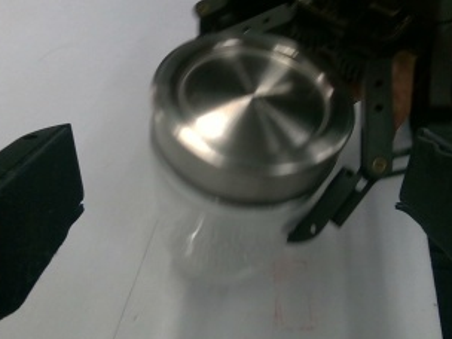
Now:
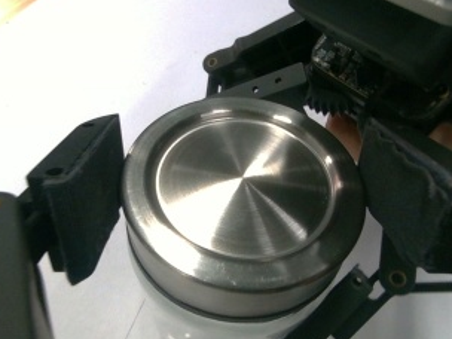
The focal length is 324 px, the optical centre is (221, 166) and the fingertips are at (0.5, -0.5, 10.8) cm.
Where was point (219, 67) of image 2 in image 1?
[211, 12]
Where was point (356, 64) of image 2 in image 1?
[334, 0]
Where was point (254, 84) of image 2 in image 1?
[245, 25]
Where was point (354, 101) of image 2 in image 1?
[334, 33]
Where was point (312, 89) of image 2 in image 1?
[297, 27]
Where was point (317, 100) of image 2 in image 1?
[301, 36]
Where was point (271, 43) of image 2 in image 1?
out of view
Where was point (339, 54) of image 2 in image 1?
out of view
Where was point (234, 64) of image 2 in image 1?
[224, 9]
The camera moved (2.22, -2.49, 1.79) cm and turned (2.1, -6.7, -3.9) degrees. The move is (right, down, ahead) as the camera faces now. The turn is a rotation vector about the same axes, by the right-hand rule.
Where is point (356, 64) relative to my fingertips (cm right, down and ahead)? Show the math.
In image 1: (334, 0)
Lens distortion: small
Without the rotation = (334, 0) rotated by (-2.1, 6.7, 3.9) degrees = (387, 16)
Shift in y = 16 − 64 = -48 px
Pixels from centre = 16 − 166 = -150 px
Depth = (focal length × move down − pixels from centre × move ahead) / shift = (324 × (-2.49) − (-150) × 1.79) / (-48) = (-806.76 − (-268.5)) / (-48) = -538.26 / (-48) = 11.2 cm
Right of the camera = (x − centre x) × depth / focal length = (356 − 221) × 11.2 / 324 = 4.7 cm
Down from the camera = (y − centre y) × depth / focal length = (64 − 166) × 11.2 / 324 = -3.5 cm
Offset = (right, down, depth) − fingertips = (4.7, -3.5, 11.2) − (0.5, -0.5, 10.8) = (4.2, -3.0, 0.4) cm
Between the fingers? no
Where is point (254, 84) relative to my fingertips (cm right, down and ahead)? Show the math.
In image 1: (245, 25)
Lens distortion: small
Without the rotation = (245, 25) rotated by (-2.1, 6.7, 3.9) degrees = (292, 40)
Shift in y = 40 − 84 = -44 px
Pixels from centre = 40 − 166 = -126 px
Depth = (focal length × move down − pixels from centre × move ahead) / shift = (324 × (-2.49) − (-126) × 1.79) / (-44) = (-806.76 − (-225.54)) / (-44) = -581.22 / (-44) = 13.2 cm
Right of the camera = (x − centre x) × depth / focal length = (254 − 221) × 13.2 / 324 = 1.3 cm
Down from the camera = (y − centre y) × depth / focal length = (84 − 166) × 13.2 / 324 = -3.3 cm
Offset = (right, down, depth) − fingertips = (1.3, -3.3, 13.2) − (0.5, -0.5, 10.8) = (0.8, -2.8, 2.4) cm
Between the fingers? no
